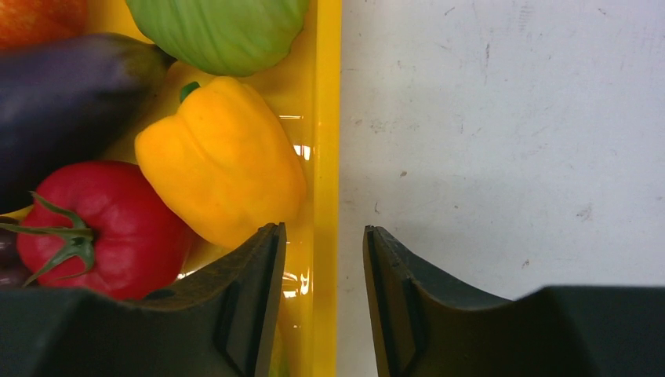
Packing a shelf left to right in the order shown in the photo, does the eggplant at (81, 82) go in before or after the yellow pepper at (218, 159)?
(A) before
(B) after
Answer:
(A) before
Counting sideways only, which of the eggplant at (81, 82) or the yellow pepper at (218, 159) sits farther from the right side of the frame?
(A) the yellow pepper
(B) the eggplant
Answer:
(B) the eggplant
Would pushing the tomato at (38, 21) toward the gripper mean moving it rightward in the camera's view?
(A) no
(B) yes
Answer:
(B) yes
